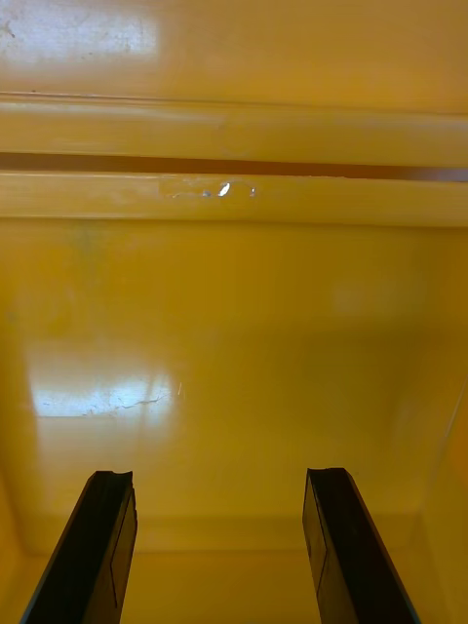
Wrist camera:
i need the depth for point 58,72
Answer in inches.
It's roughly 6.4 inches from the lens.
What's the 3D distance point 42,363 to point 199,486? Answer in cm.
The distance is about 13.4 centimetres.
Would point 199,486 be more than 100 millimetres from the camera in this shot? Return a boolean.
True
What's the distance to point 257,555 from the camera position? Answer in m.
About 0.292 metres.
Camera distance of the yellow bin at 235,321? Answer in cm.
21.3 centimetres from the camera.
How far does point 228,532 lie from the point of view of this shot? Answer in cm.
It's roughly 28.3 centimetres from the lens.
